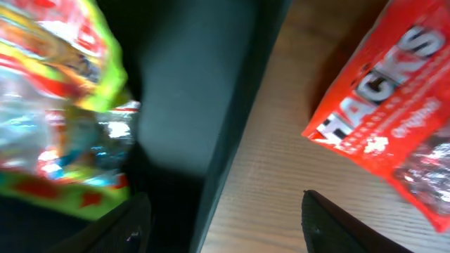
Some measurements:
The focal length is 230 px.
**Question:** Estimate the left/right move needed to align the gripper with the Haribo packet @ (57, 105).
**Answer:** Estimate: 0.103m to the left.

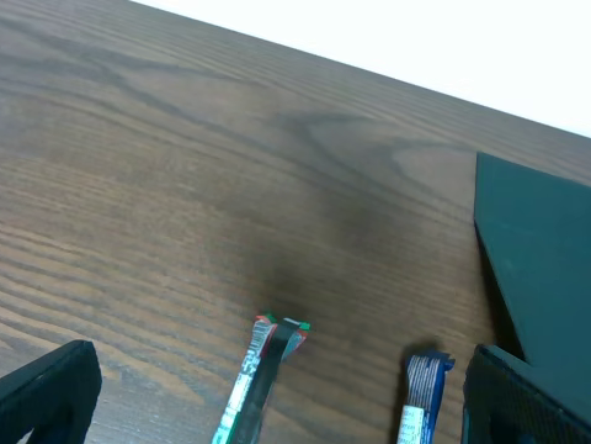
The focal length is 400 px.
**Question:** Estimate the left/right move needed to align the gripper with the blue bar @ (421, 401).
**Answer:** Estimate: 0.094m to the right.

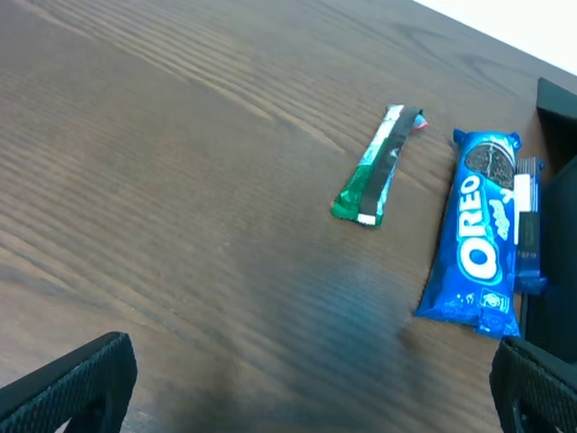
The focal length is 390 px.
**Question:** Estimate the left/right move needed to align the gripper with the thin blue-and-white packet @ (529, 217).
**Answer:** Estimate: 0.157m to the right.

